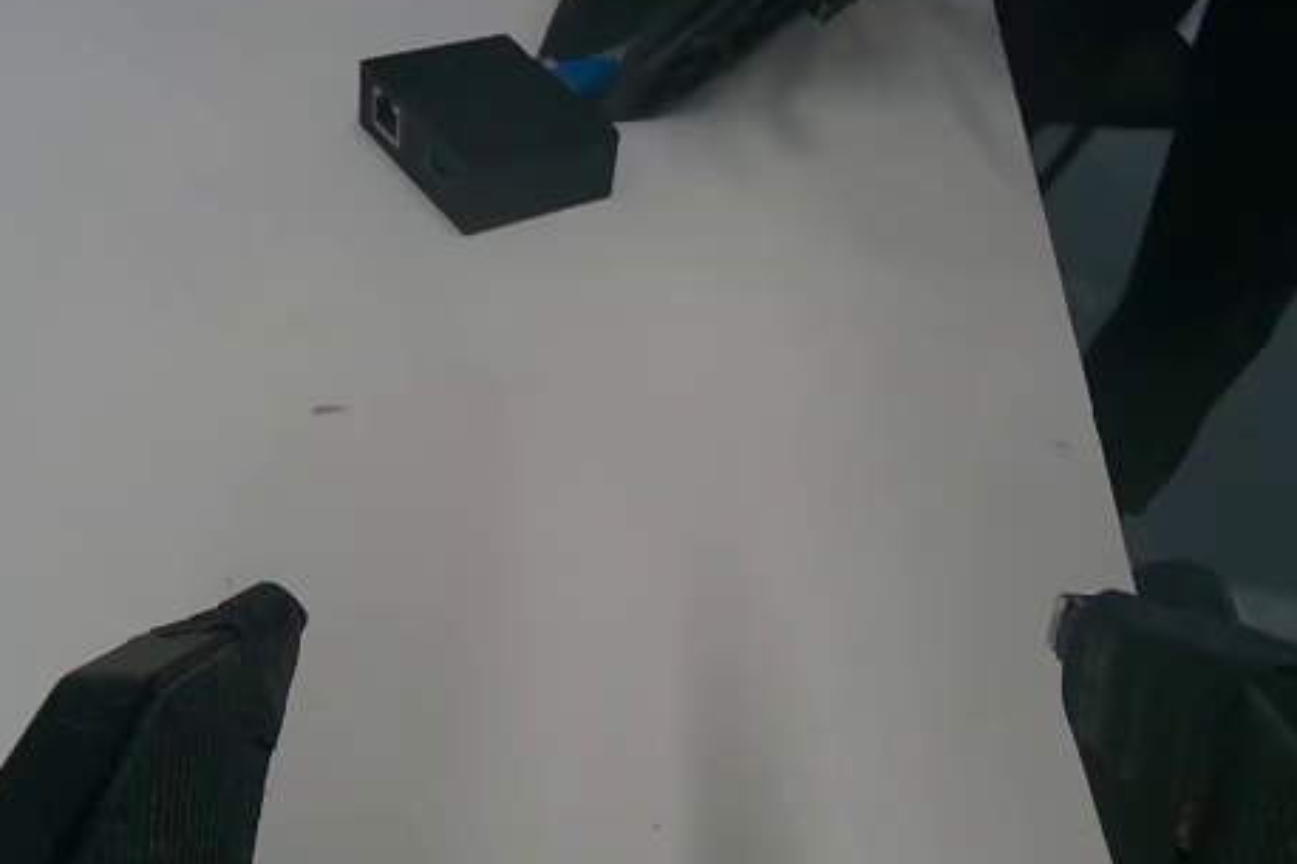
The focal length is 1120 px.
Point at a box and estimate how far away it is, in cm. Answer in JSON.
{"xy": [488, 131], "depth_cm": 26.2}
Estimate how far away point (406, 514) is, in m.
0.204
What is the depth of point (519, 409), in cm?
22.6
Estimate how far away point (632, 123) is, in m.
0.304
